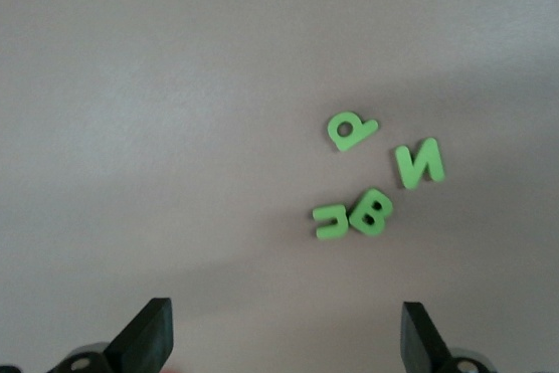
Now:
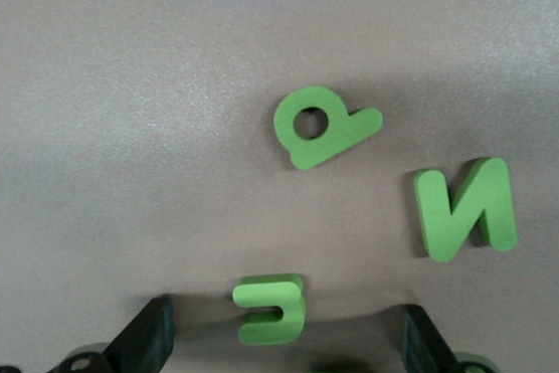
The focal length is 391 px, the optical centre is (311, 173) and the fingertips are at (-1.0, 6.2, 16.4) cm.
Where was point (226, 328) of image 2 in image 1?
[306, 234]
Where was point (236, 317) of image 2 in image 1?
[312, 227]
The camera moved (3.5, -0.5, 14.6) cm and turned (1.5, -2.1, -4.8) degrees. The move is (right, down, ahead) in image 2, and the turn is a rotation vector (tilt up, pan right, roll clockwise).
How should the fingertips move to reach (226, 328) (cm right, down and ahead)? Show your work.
In image 1: (306, 234)
Lens distortion: small
Corrected for the turn = (306, 234) rotated by (-1.5, 2.1, 4.8) degrees = (315, 244)
Parallax in x = 315 - 226 = 89 px
Pixels from centre = 315 - 311 = 4 px
Depth = (focal length * move right - pixels from centre * move ahead) / parallax = (391 * 3.5 - 4 * 14.6) / 89 = (1368.5 - 58.4) / 89 = 1310.1 / 89 = 14.7 cm
Right of the camera = (x - centre x) * depth / focal length = (226 - 311) * 14.7 / 391 = -3.2 cm
Down from the camera = (y - centre y) * depth / focal length = (328 - 173) * 14.7 / 391 = 5.8 cm
Offset = (right, down, depth) - fingertips = (-3.2, 5.8, 14.7) - (-1.0, 6.2, 16.4) = (-2.2, -0.4, -1.7) cm
Between the fingers? maybe
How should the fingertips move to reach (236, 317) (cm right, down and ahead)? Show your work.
In image 1: (312, 227)
Lens distortion: small
Corrected for the turn = (312, 227) rotated by (-1.5, 2.1, 4.8) degrees = (321, 238)
Parallax in x = 321 - 236 = 85 px
Pixels from centre = 321 - 311 = 10 px
Depth = (focal length * move right - pixels from centre * move ahead) / parallax = (391 * 3.5 - 10 * 14.6) / 85 = (1368.5 - 146) / 85 = 1222.5 / 85 = 14.4 cm
Right of the camera = (x - centre x) * depth / focal length = (236 - 311) * 14.4 / 391 = -2.8 cm
Down from the camera = (y - centre y) * depth / focal length = (317 - 173) * 14.4 / 391 = 5.3 cm
Offset = (right, down, depth) - fingertips = (-2.8, 5.3, 14.4) - (-1.0, 6.2, 16.4) = (-1.8, -0.9, -2.0) cm
Between the fingers? maybe
